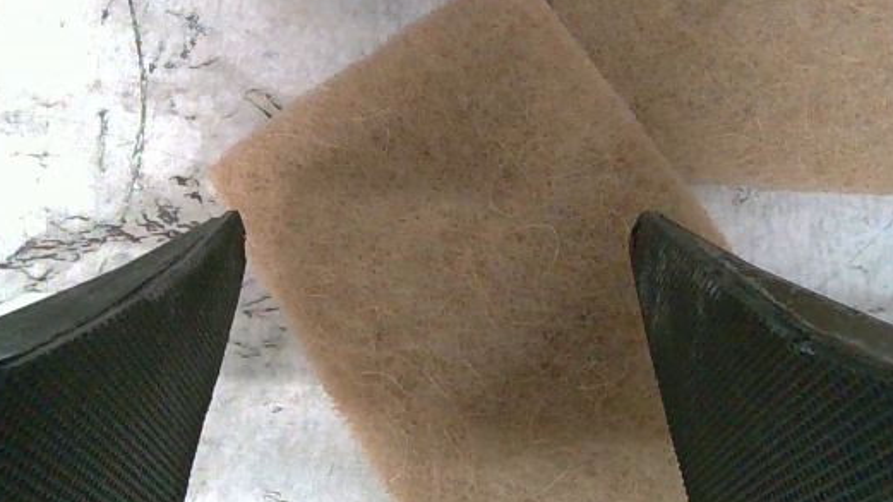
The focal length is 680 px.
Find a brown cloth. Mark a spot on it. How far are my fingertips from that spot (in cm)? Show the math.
Where the fingertips would meet: pixel (421, 236), depth ≈ 14.9 cm
Brown cloth: pixel (441, 203), depth ≈ 16.7 cm
Ahead = object depth − fingertip depth = 16.7 − 14.9 = 1.8 cm
Right of the fingertips ≈ 0.4 cm
Down from the fingertips ≈ -0.6 cm
Straight-line distance = √(ahead² + right² + down²) = √(1.8² + 0.4² + (-0.6)²) = 1.9 cm
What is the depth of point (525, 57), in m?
0.174
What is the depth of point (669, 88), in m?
0.181
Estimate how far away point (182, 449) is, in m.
0.116
